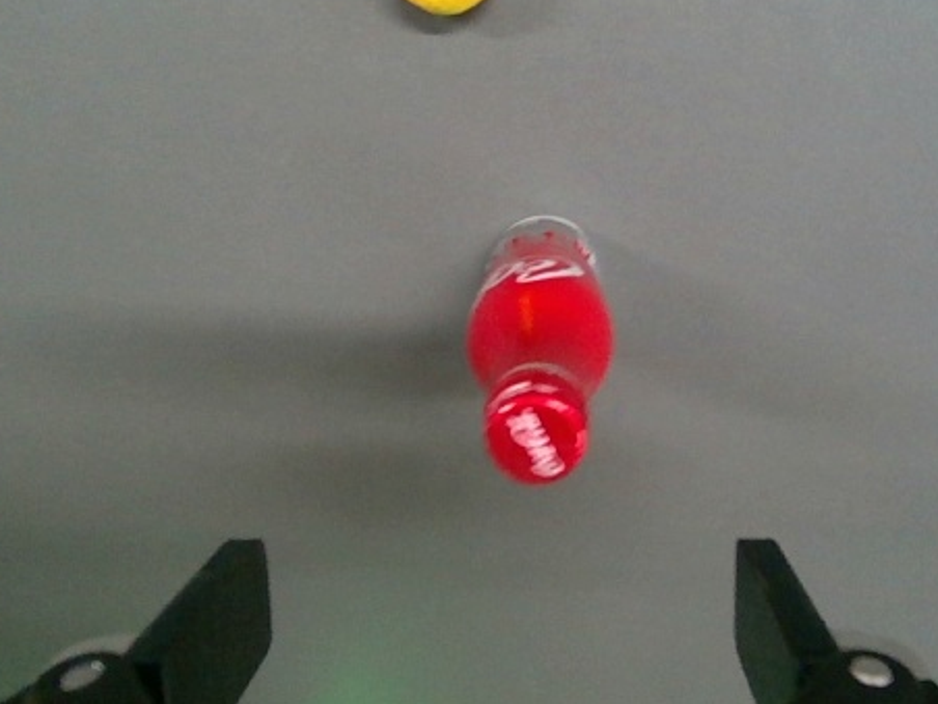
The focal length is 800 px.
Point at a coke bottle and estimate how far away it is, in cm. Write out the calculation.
Location: (540, 322)
Edges: (467, 349), (611, 349)
Span in the image = 611 − 467 = 144 px
Real span ≈ 4.7 cm
Distance = focal length × real span ÷ span in the image = 800 × 4.7 ÷ 144 = 26.1 cm
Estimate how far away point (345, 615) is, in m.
0.432
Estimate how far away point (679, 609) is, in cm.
43.4
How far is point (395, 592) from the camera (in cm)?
42.9
